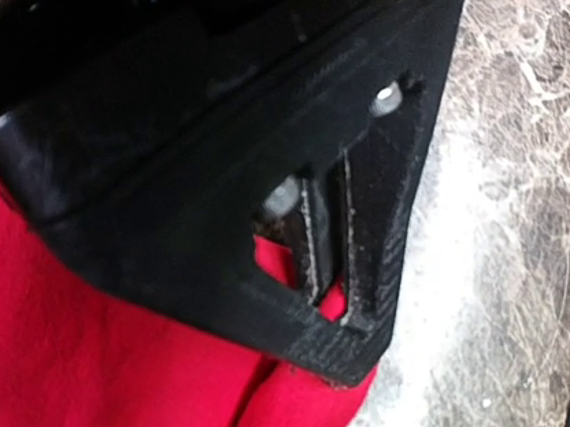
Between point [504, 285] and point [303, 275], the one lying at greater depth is point [504, 285].
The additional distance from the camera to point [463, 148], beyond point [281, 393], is 35 mm.
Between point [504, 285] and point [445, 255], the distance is 19 mm.
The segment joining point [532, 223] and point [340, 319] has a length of 72 mm.
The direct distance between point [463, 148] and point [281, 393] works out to 83 mm.
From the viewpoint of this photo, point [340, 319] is 88 mm away.
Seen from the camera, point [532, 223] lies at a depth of 122 mm.
